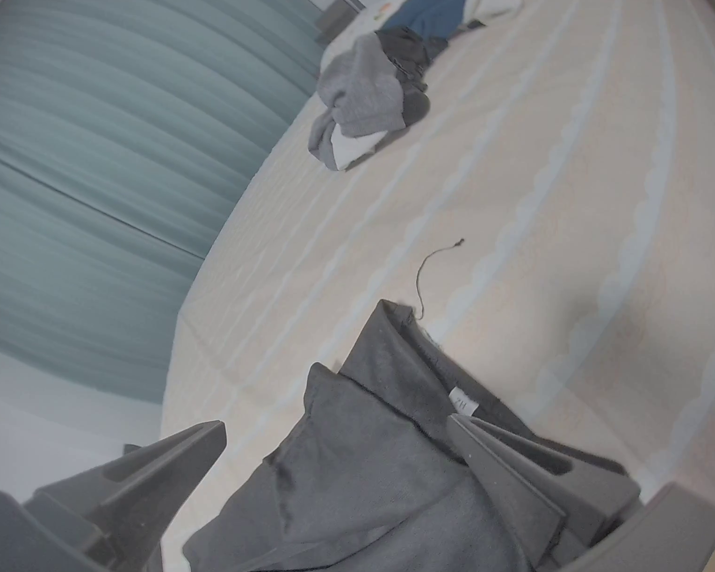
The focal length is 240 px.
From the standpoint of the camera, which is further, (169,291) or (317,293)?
(169,291)

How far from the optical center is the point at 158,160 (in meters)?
1.00

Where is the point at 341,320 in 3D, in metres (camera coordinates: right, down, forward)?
(-0.016, 0.034, 0.239)

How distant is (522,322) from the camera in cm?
13.3

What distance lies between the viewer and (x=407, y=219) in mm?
232

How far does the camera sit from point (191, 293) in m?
1.07

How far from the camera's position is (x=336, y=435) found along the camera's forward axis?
17.7 centimetres

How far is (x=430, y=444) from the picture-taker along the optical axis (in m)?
0.13

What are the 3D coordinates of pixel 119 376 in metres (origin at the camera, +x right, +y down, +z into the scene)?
(-2.085, 0.780, 1.444)

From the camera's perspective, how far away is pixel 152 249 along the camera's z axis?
3.958 ft

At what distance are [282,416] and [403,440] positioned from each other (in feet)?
0.50

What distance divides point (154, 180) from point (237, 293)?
121.4cm

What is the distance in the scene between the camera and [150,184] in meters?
1.04

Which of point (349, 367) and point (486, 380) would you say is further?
point (349, 367)

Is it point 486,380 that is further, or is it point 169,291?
point 169,291

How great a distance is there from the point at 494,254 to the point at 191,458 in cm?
19.9

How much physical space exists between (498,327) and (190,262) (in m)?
1.71

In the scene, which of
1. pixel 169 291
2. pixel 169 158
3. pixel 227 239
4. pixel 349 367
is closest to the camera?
pixel 349 367

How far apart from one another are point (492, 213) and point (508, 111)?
13.1 centimetres

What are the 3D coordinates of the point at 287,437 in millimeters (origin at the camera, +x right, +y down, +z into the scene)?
(-67, 152, 210)

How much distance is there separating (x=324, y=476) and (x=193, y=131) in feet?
5.25

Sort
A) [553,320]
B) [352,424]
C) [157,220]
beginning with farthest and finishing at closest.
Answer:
[157,220]
[352,424]
[553,320]

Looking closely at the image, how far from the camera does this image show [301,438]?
7.80 inches
